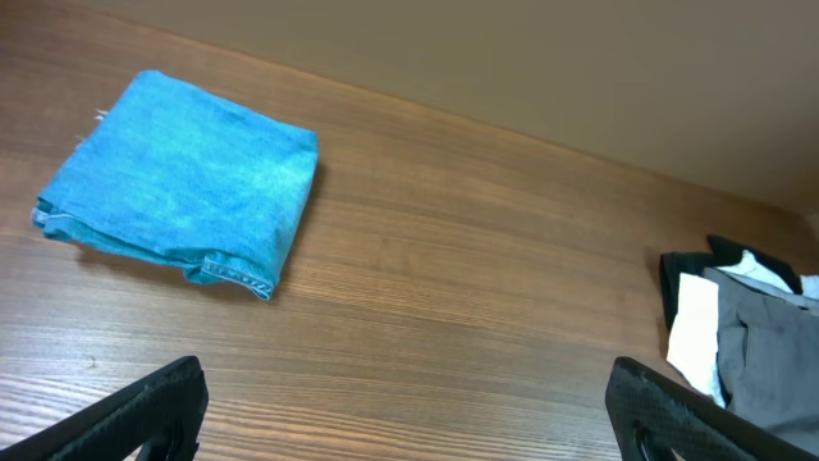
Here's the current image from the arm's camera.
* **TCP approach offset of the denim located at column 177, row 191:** 337 millimeters
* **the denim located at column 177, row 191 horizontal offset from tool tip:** 246 millimeters to the left
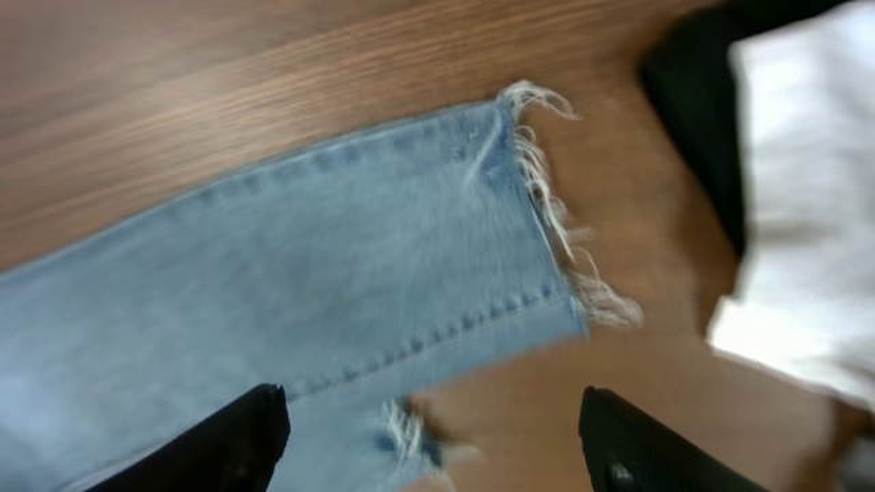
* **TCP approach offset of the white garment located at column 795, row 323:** 89 millimeters
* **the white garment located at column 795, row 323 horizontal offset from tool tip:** 157 millimeters to the right
